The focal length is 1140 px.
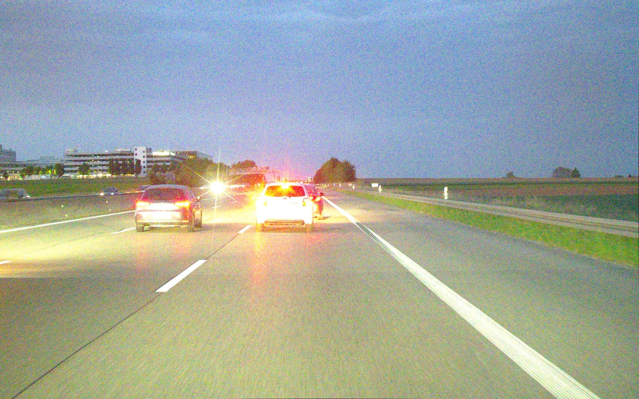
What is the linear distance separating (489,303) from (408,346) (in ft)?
13.0

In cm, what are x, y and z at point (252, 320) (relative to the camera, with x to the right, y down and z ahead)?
(-70, 136, 1241)

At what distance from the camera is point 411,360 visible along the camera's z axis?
31.6 ft

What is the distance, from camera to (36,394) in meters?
8.06

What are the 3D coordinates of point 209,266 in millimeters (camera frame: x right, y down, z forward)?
(-1893, 1238, 20011)

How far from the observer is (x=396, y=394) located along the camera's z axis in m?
8.13

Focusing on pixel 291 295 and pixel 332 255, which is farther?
pixel 332 255

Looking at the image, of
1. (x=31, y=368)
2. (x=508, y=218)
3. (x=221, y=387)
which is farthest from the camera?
(x=508, y=218)

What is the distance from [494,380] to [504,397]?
2.32 feet

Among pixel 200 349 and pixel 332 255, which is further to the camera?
pixel 332 255

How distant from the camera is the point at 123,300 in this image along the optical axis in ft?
47.4

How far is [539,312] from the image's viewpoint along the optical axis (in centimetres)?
1323

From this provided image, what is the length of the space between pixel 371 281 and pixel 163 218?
15406 mm

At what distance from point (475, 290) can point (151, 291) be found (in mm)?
4466

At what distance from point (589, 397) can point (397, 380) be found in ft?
4.86

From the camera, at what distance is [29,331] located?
11573 mm

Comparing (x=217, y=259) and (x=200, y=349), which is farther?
(x=217, y=259)

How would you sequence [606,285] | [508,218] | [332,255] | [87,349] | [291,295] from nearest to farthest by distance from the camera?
[87,349]
[291,295]
[606,285]
[332,255]
[508,218]

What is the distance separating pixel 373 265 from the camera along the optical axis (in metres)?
20.4

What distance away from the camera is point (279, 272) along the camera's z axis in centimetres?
1910

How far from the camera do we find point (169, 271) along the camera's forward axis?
1908cm

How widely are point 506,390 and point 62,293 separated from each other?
27.7ft

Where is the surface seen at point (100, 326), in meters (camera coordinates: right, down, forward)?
(-2.27, 1.36, 11.91)
